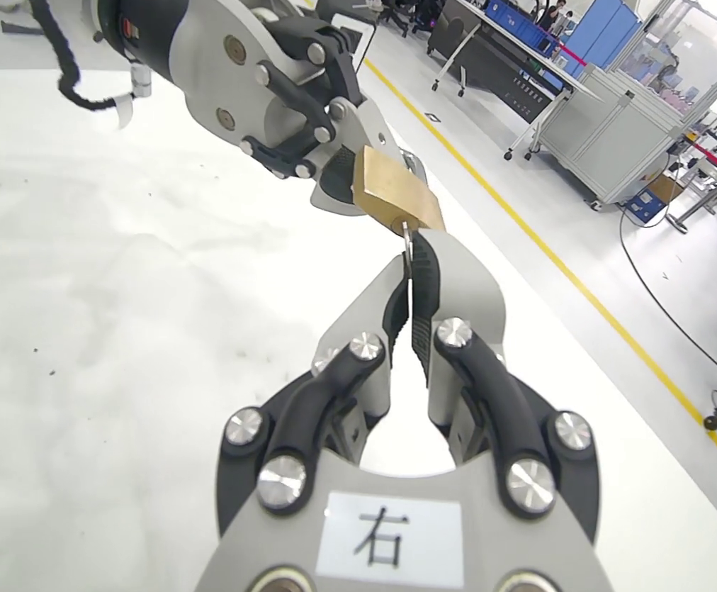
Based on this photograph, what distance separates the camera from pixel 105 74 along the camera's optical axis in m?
0.429

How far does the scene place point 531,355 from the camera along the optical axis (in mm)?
396

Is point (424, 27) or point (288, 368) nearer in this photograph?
point (288, 368)

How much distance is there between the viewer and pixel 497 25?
2.309 meters

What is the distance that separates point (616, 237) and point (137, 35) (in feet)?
10.795

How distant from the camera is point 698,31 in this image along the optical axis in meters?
1.857

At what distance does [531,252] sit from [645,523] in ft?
6.112

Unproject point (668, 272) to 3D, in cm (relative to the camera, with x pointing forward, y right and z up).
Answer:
(246.6, 259.5, 17.2)

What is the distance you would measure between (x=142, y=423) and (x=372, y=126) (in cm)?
24.8

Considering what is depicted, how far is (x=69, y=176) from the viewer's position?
0.333 metres

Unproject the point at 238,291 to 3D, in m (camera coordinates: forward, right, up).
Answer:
(0.324, -0.109, 0.005)

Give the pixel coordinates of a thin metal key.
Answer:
(406, 239)

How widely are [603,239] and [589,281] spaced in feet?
2.346

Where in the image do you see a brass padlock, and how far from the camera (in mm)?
[397,198], 145 mm

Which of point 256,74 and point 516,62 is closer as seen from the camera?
point 256,74

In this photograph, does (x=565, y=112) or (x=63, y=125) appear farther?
(x=565, y=112)

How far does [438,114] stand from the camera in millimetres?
2664

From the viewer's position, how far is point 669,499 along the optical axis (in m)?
0.338

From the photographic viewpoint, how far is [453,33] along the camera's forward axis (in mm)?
3271
